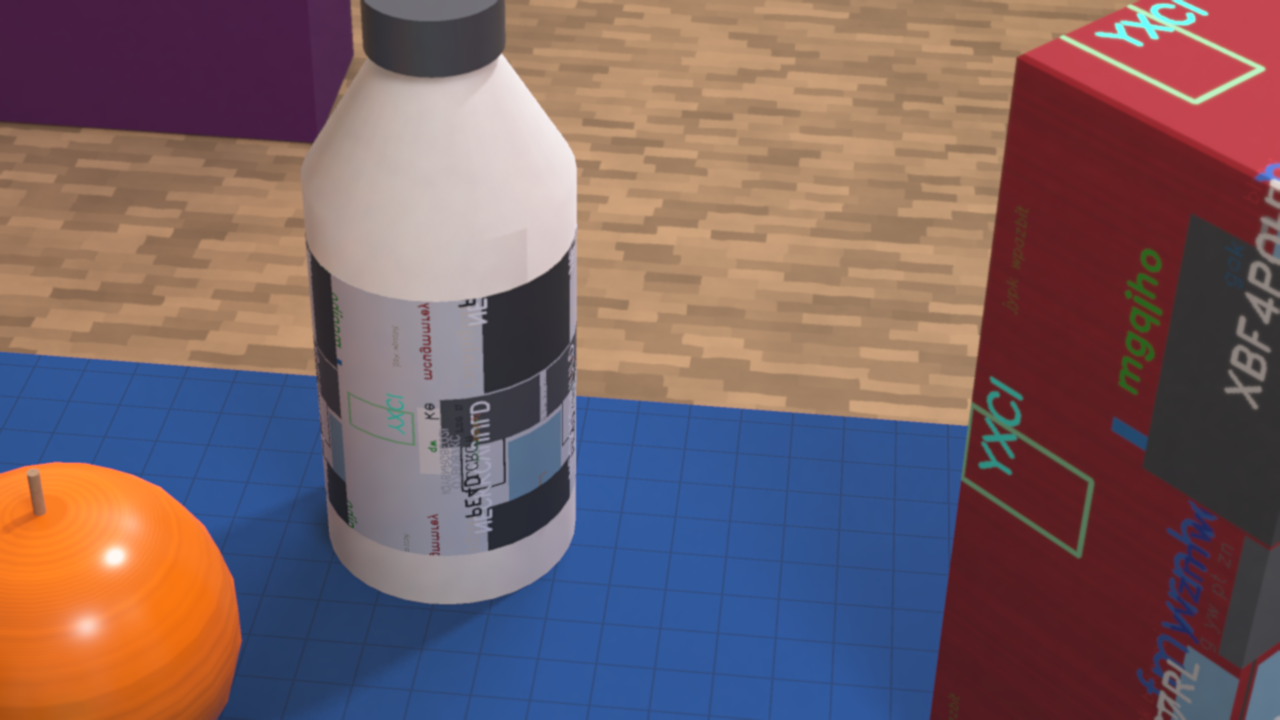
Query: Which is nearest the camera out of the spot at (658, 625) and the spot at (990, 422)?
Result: the spot at (990, 422)
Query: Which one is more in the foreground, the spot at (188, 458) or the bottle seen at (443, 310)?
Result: the bottle seen at (443, 310)
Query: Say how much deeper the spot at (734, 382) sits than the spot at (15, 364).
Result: 109.4 cm
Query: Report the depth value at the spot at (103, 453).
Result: 58.2 cm
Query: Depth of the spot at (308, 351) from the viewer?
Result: 172.6 cm
